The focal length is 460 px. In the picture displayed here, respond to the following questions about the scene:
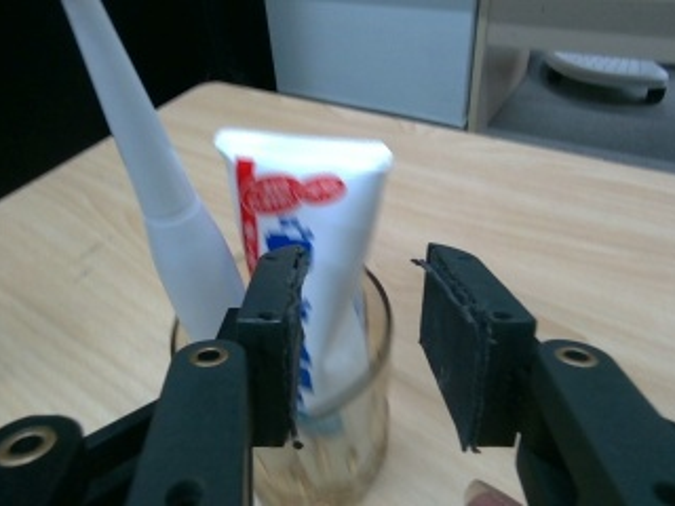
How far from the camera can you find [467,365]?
79 mm

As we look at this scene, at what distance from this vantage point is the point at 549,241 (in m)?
0.315

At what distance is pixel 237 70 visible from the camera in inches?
57.46

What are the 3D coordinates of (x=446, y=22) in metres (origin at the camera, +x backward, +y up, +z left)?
(-1.235, 0.621, -0.291)

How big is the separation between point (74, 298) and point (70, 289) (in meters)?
0.011

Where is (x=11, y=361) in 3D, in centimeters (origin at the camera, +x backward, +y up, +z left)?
(-28.2, -6.9, 20.6)

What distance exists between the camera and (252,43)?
4.643 ft

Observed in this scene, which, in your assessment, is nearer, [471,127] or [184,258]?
[184,258]

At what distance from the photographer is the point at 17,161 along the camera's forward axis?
1.083 meters

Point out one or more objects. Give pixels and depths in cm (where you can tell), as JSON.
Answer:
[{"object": "glass", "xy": [376, 338]}, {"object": "handle", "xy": [157, 199], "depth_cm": 10.5}, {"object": "tube", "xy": [321, 199]}]

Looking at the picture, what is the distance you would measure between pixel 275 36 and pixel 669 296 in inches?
60.20

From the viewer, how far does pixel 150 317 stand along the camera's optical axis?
29.9cm

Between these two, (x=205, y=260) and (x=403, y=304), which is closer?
(x=205, y=260)

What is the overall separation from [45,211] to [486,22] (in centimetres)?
119.4

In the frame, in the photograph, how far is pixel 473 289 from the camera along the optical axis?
3.24 inches

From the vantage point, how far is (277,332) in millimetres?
73

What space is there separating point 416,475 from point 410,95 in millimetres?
1365

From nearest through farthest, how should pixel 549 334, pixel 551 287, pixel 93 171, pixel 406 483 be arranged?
pixel 406 483
pixel 549 334
pixel 551 287
pixel 93 171
